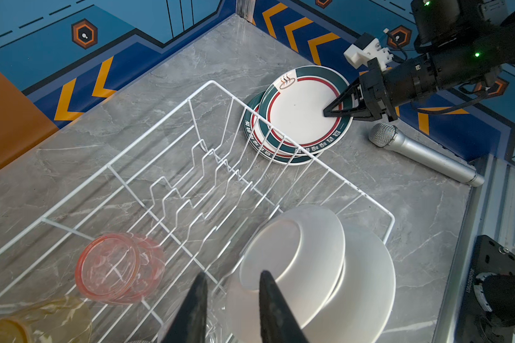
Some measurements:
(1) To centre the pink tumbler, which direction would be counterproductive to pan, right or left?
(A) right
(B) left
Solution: A
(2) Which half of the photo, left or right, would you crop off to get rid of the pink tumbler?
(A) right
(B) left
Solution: B
